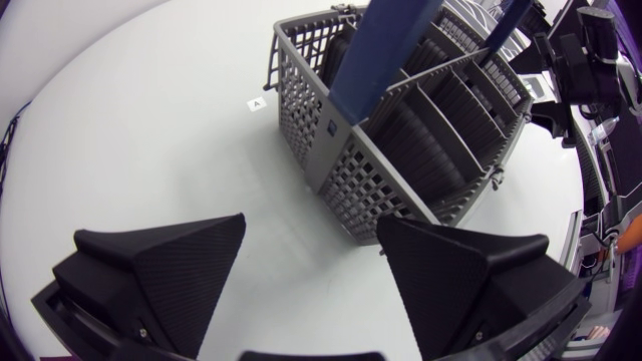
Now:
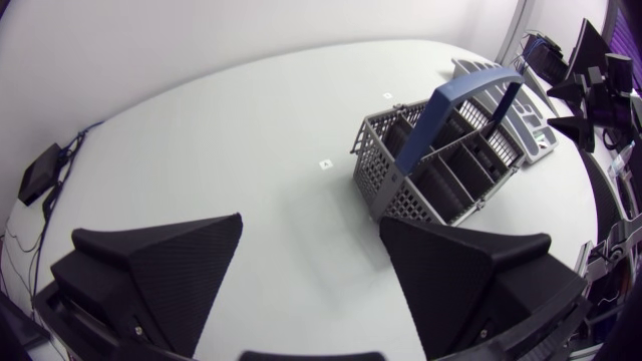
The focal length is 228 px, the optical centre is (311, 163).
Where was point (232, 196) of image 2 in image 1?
[125, 166]
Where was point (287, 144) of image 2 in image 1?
[195, 87]
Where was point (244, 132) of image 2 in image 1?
[147, 79]
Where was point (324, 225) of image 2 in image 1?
[239, 199]
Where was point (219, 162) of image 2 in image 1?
[115, 123]
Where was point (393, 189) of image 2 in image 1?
[334, 146]
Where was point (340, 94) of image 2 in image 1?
[275, 20]
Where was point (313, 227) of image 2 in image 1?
[224, 203]
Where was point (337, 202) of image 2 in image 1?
[258, 163]
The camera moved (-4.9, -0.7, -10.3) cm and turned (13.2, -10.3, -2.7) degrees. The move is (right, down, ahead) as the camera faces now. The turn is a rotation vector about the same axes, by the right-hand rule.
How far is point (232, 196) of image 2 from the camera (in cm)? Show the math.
Same point in image 1: (125, 166)
Lens distortion: too large to triangulate
Depth by eye ≈ 31.5 cm
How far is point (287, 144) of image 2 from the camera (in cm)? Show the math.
Same point in image 1: (195, 87)
Lens distortion: too large to triangulate
Depth by eye ≈ 37.3 cm
